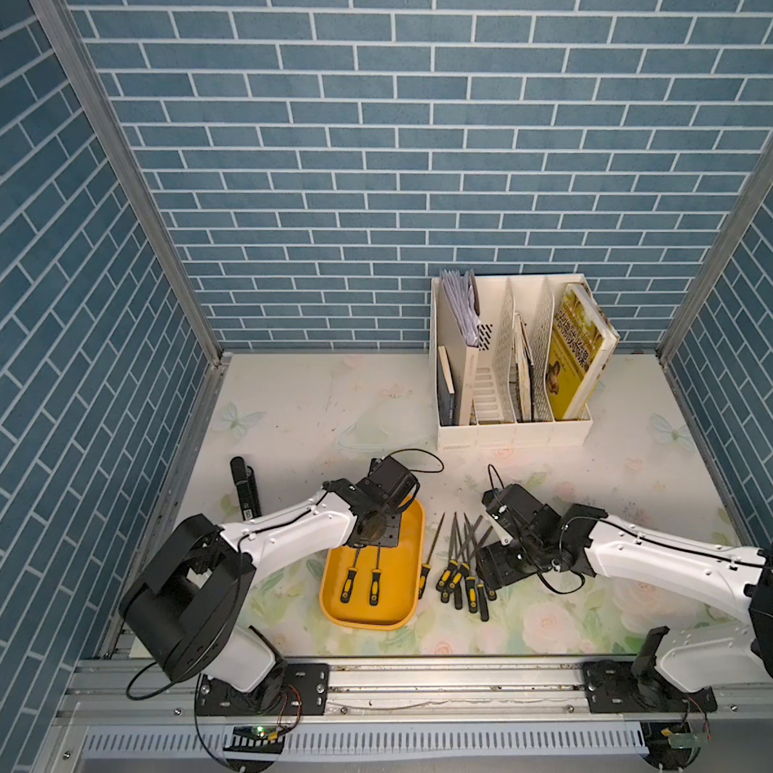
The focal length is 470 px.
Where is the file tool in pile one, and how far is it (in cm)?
(453, 567), 86.7 cm
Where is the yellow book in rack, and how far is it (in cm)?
(584, 341), 93.8 cm
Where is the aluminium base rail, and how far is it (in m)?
(487, 706), 0.741 m
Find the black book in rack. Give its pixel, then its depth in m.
(448, 402), 0.933 m
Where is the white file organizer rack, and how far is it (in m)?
(513, 355), 0.932 m
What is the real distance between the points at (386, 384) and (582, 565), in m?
0.685
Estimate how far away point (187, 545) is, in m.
0.459
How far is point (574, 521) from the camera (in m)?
0.620
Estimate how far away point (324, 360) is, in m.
1.224
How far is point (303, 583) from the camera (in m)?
0.862
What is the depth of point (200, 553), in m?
0.488
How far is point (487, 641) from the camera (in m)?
0.803
